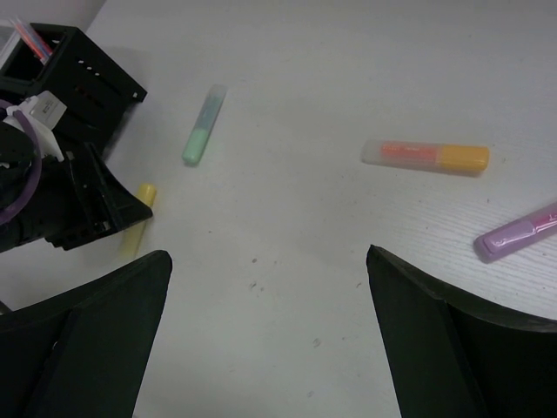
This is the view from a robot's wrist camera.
What does the orange highlighter at pixel <426, 157> measure across? Reply in plain English.
It's about 2.7 cm across.
Based on this photo, what's the distance between the purple highlighter at pixel <518, 235> and the orange highlighter at pixel <426, 157>? Reply in plain English.
Around 10.6 cm.
How long is the orange highlighter at pixel <426, 157> please? Reply in plain English.
My estimate is 12.1 cm.
How far does the purple highlighter at pixel <518, 235> lie from the point of view of this shot? Reply in plain English.
29.1 cm, roughly.
